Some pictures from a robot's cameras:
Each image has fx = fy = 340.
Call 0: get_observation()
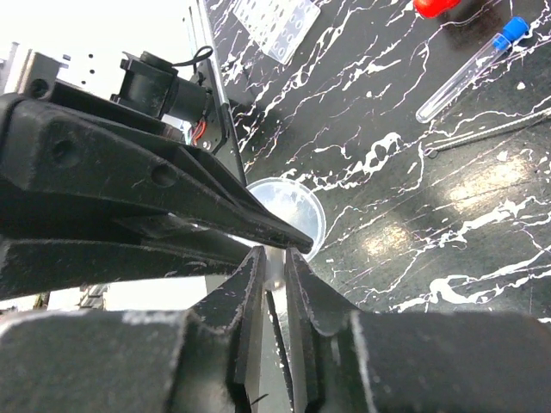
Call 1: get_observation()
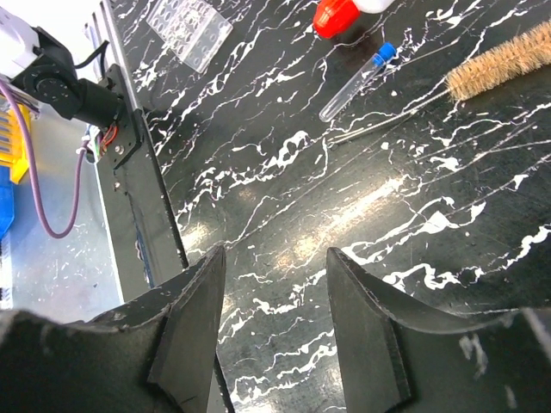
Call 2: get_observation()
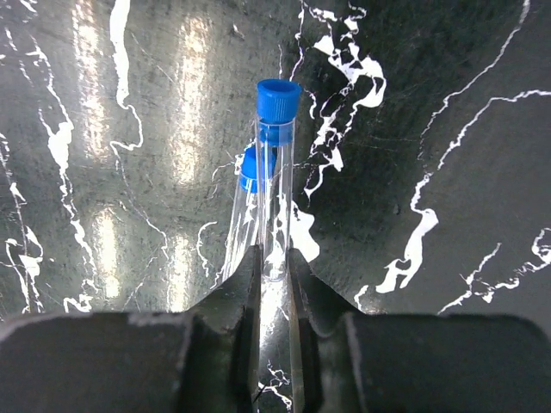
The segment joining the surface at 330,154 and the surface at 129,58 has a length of 9.1 centimeters.
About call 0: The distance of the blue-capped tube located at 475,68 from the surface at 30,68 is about 27.4 centimeters.
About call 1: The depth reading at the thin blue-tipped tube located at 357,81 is 31.9 centimeters.
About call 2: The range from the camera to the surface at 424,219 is 14.3 centimeters.
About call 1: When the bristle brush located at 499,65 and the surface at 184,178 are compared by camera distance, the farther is the surface at 184,178.
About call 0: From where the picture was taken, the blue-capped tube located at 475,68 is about 24.8 centimeters away.
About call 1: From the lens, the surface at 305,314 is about 30.6 centimeters away.
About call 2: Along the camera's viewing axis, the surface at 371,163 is 13.6 centimeters out.
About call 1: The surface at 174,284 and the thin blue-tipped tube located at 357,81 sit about 28.3 centimeters from each other.
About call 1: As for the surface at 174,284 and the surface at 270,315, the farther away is the surface at 270,315.
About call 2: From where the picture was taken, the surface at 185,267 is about 19.2 centimeters away.
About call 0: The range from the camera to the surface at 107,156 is 10.5 centimeters.
